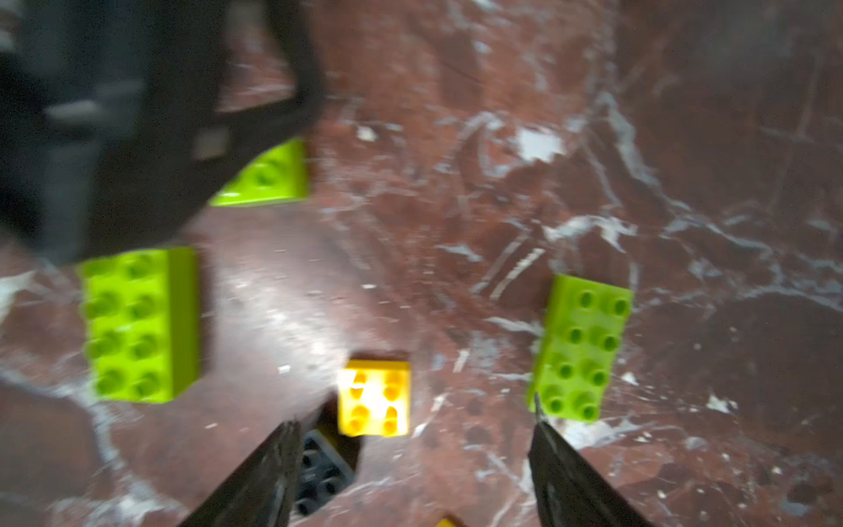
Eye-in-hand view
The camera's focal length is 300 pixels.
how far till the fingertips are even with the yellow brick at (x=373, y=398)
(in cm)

Roughly 3.7 cm.

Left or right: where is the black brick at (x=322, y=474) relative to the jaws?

Left, I think.

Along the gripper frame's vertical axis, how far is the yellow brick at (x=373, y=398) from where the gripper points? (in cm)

It's 2.9 cm down.

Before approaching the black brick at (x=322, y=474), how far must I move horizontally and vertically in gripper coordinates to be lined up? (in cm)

Move 4.2 cm left and 5.4 cm down.

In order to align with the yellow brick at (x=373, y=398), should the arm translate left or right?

Left for the yellow brick at (x=373, y=398).

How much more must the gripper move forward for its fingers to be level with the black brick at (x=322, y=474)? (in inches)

0.7 in more.

